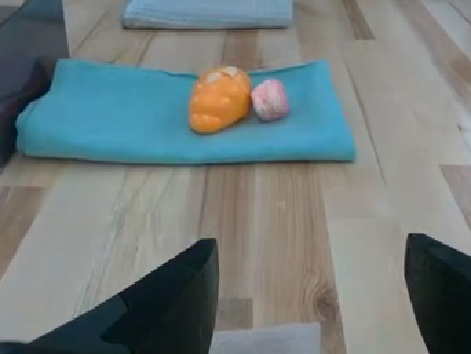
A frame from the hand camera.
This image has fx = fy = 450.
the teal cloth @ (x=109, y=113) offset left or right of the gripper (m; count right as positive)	-0.131
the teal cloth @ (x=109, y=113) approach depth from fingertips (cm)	23.3
